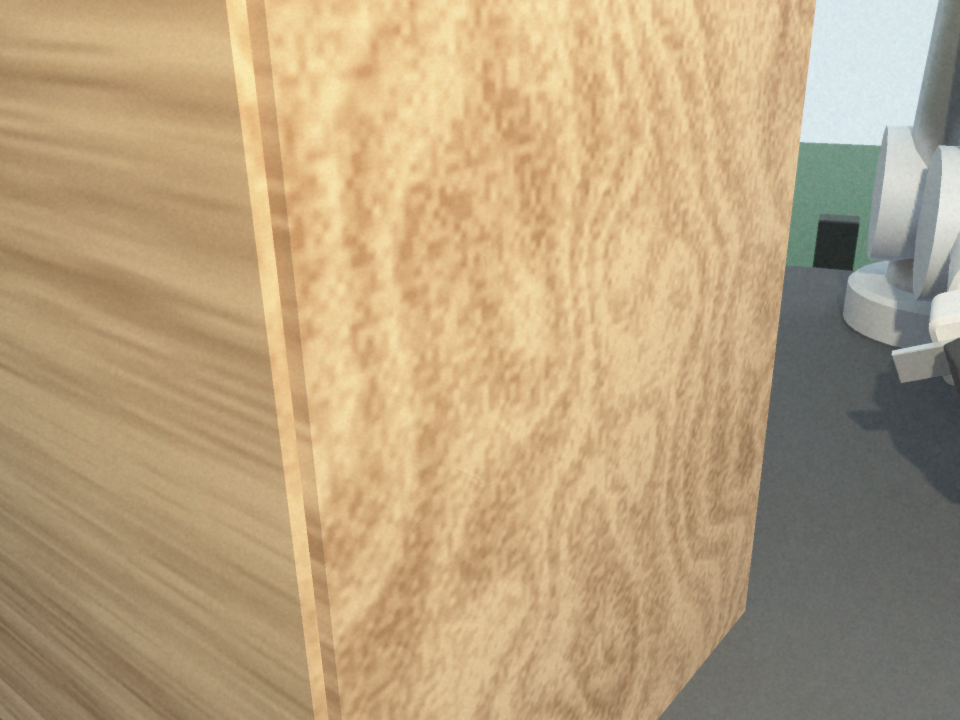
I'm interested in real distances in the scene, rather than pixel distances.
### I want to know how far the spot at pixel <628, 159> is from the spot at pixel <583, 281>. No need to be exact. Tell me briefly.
Approximately 3 cm.

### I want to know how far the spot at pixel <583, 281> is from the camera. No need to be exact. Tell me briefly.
That's 22 cm.

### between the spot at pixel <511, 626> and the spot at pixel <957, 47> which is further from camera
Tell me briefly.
Probably the spot at pixel <957, 47>.

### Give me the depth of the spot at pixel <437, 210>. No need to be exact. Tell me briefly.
Around 17 cm.

